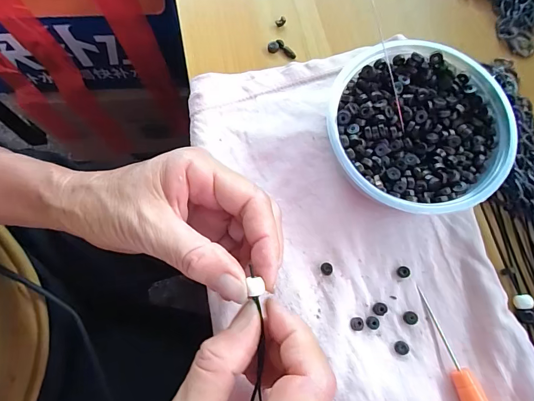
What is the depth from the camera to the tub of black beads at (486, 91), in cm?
22.3
